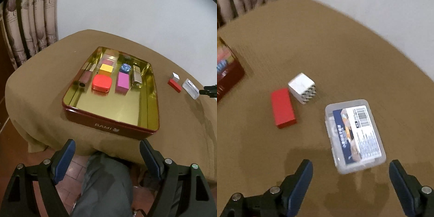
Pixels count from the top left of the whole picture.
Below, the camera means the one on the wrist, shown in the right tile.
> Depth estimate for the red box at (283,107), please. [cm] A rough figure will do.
20 centimeters
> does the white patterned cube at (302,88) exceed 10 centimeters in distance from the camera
Yes
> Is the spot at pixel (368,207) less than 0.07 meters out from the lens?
No
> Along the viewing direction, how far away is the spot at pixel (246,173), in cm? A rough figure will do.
17 centimeters
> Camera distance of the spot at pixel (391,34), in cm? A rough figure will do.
30 centimeters
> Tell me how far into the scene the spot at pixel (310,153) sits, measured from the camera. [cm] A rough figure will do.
18 centimeters
